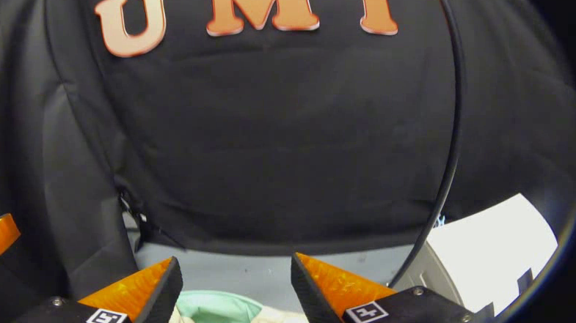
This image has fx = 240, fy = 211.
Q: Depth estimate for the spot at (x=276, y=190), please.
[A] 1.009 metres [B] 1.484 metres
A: A
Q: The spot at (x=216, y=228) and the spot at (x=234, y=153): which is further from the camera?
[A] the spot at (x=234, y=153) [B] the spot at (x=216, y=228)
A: B
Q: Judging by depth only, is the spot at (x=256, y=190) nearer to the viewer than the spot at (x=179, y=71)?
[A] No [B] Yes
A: A
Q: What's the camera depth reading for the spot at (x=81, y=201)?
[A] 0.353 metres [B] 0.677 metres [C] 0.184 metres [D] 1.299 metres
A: B
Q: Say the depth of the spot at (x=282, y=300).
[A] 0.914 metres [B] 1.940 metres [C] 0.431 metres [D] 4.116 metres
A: A
